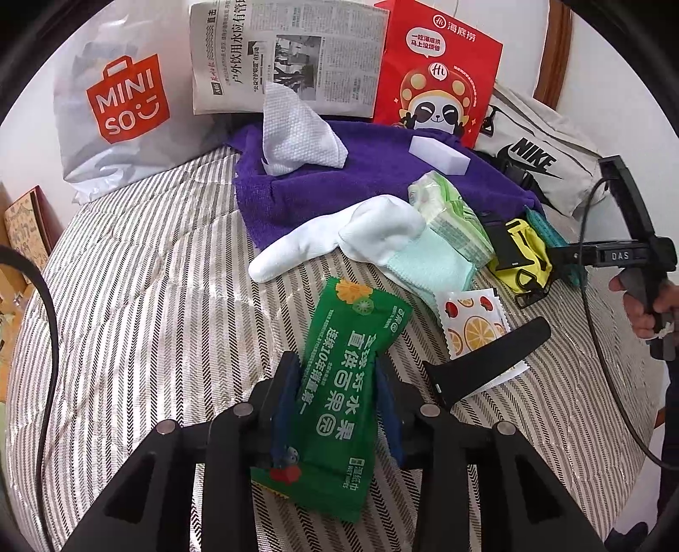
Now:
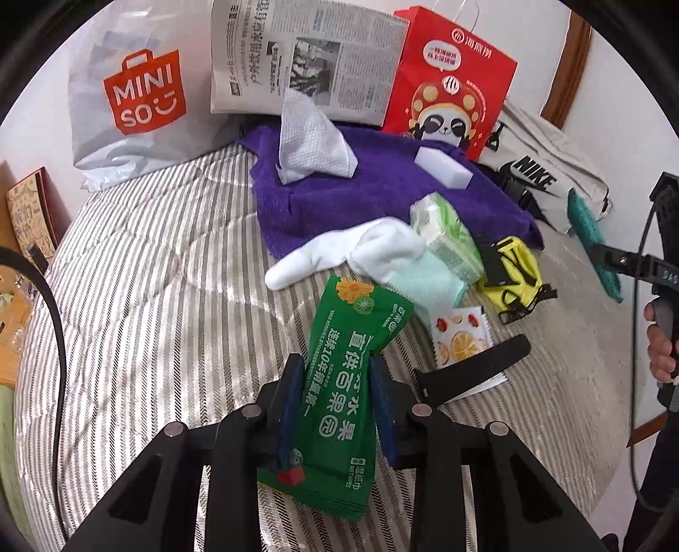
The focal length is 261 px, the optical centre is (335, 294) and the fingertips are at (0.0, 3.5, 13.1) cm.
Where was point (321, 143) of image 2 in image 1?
[307, 134]
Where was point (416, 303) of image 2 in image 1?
[420, 287]
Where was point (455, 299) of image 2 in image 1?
[464, 281]
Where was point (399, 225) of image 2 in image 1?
[395, 199]
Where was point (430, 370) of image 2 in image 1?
[441, 362]
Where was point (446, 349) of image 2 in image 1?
[459, 337]
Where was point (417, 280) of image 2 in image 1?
[419, 261]
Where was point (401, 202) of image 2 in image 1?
[398, 187]
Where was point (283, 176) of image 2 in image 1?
[269, 170]
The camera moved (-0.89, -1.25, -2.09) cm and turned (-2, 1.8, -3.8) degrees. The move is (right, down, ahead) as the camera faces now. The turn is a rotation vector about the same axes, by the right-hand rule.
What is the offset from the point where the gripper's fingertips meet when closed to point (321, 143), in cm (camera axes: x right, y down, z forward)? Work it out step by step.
Match in image 1: (307, 134)
Lens distortion: too large to triangulate
Depth ≈ 24.2 cm
Right of the camera ≈ -1.5 cm
Down from the camera ≈ -16.0 cm
From the fingertips = (right, down, depth) − fingertips = (-1.5, -16.0, 24.2) − (0.0, 3.5, 13.1) = (-1.5, -19.5, 11.1) cm
Is that point where the fingertips would close? no
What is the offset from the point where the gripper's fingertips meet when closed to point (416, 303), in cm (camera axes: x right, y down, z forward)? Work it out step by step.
Match in image 1: (420, 287)
Lens distortion: small
Corrected for the turn = (420, 287) rotated by (2, -1.8, 3.8) degrees = (412, 283)
Parallax in y = 283 − 303 = -20 px
Pixels from centre = 283 − 294 = -11 px
Depth = (focal length × move down − pixels from centre × move ahead) ÷ parallax = (261 × (-1.25) − (-11) × (-2.09)) ÷ (-20) = (-326.25 − 22.99) ÷ (-20) = -349.24 ÷ (-20) = 17.5 cm
Right of the camera ≈ 5.6 cm
Down from the camera ≈ 0.6 cm
From the fingertips = (right, down, depth) − fingertips = (5.6, 0.6, 17.5) − (0.0, 3.5, 13.1) = (5.6, -2.9, 4.4) cm
Is that point where the fingertips would close? no
